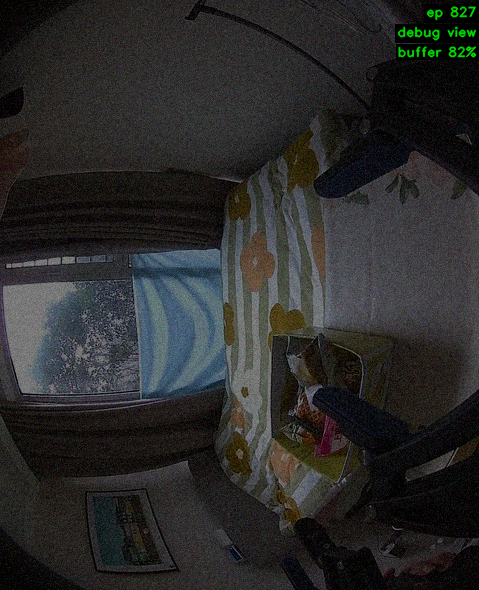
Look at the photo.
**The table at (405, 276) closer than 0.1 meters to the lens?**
no

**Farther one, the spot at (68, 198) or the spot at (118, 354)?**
the spot at (118, 354)

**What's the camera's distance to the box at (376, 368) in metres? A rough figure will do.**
roughly 0.32 meters

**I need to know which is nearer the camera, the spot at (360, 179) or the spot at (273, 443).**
the spot at (360, 179)

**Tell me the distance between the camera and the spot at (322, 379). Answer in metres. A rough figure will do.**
roughly 0.36 meters

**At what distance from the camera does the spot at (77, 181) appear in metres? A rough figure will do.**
roughly 0.92 meters

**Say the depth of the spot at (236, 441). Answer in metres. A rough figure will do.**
roughly 1.24 meters

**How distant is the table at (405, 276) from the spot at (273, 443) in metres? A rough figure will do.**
roughly 1.03 meters

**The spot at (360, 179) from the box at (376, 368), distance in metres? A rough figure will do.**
roughly 0.33 meters

